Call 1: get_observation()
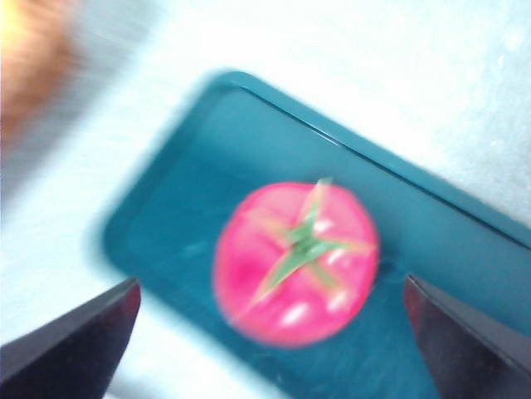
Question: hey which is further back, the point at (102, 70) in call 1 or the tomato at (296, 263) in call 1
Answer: Looks like the point at (102, 70) in call 1.

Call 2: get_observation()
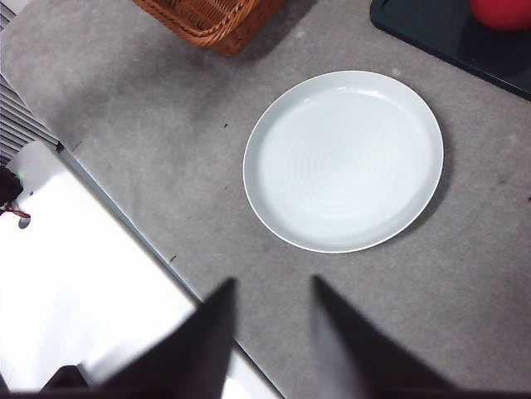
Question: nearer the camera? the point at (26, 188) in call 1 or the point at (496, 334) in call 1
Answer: The point at (496, 334) in call 1 is nearer.

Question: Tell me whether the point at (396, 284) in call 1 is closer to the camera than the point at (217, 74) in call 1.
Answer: yep

